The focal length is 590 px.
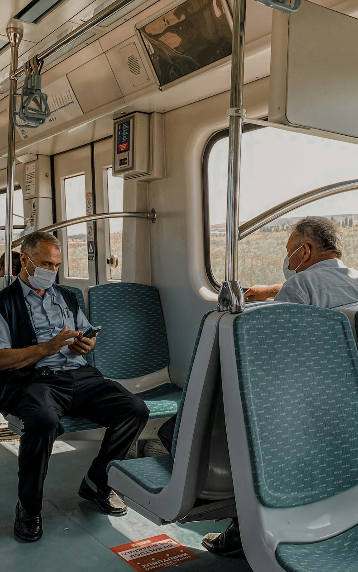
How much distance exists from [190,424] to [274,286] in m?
1.77

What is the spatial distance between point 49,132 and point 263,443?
4237 millimetres

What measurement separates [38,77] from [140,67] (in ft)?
2.49

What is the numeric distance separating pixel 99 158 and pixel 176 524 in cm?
348

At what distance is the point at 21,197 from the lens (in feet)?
22.7

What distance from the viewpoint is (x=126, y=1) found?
106 inches

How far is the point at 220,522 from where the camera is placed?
2.98 m

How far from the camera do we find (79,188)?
19.5ft

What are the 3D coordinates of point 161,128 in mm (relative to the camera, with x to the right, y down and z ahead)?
(-133, -1192, 4431)

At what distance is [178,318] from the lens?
14.3 feet

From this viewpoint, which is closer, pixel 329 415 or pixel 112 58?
pixel 329 415

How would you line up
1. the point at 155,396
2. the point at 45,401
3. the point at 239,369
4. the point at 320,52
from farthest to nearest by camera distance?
the point at 155,396, the point at 45,401, the point at 320,52, the point at 239,369

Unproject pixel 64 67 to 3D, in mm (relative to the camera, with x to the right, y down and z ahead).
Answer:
(-902, -1719, 4612)

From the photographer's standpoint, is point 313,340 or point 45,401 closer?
point 313,340

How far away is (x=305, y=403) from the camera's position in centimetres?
177

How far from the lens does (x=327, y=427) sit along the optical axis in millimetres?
1809

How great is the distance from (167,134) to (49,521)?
278 centimetres

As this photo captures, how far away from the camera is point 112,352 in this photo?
3.95 metres

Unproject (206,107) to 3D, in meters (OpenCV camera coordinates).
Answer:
(0.19, -1.22, 4.01)

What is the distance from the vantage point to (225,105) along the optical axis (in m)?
3.89

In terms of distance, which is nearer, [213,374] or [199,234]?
[213,374]

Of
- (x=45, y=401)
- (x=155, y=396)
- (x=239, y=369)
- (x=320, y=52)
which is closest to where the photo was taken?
(x=239, y=369)

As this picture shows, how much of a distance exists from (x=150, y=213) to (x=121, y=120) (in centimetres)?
74
